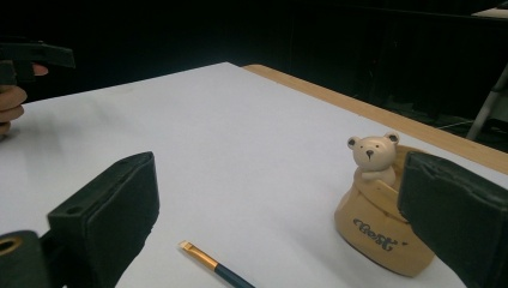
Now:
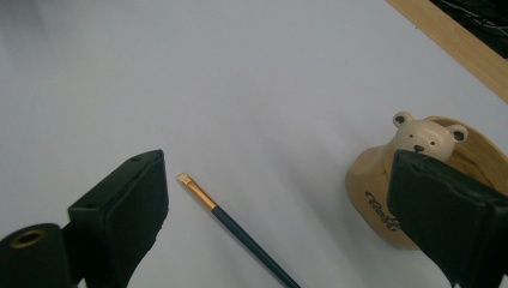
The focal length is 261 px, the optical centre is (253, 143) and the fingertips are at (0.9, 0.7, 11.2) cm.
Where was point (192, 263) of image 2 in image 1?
out of view
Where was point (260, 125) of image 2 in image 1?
[249, 194]
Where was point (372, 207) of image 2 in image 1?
[362, 232]
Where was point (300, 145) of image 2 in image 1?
[287, 204]
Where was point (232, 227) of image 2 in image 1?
[235, 281]
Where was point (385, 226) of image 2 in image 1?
[381, 248]
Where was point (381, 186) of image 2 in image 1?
[362, 206]
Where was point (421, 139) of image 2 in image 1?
[369, 147]
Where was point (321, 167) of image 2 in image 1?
[311, 218]
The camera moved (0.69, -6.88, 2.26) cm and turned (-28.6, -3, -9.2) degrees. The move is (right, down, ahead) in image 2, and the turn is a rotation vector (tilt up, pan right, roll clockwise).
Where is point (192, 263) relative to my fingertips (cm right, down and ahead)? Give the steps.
Match in image 1: out of view, so can't triangulate
Depth by eye ~ 19.0 cm
Right of the camera = (x - centre x) * depth / focal length = (192 - 253) * 19.0 / 261 = -4.4 cm
Down from the camera = (y - centre y) * depth / focal length = (263 - 143) * 19.0 / 261 = 8.7 cm
Offset = (right, down, depth) - fingertips = (-4.4, 8.7, 19.0) - (0.9, 0.7, 11.2) = (-5.3, 8.0, 7.8) cm
Would closing now pinch that exact spot? no
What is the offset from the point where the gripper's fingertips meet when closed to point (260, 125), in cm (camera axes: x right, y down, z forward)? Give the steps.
Match in image 1: (249, 194)
Lens distortion: small
With the camera's turn undone = (249, 194) rotated by (28.6, 3, 9.2) degrees = (266, 61)
Shift in y = 61 - 125 = -64 px
Pixels from centre = 61 - 143 = -82 px
Depth = (focal length * move down - pixels from centre * move ahead) / shift = (261 * (-6.88) - (-82) * 2.26) / (-64) = (-1795.68 - (-185.32)) / (-64) = -1610.36 / (-64) = 25.2 cm
Right of the camera = (x - centre x) * depth / focal length = (260 - 253) * 25.2 / 261 = 0.7 cm
Down from the camera = (y - centre y) * depth / focal length = (125 - 143) * 25.2 / 261 = -1.7 cm
Offset = (right, down, depth) - fingertips = (0.7, -1.7, 25.2) - (0.9, 0.7, 11.2) = (-0.2, -2.4, 14.0) cm
Would closing now pinch that exact spot? no
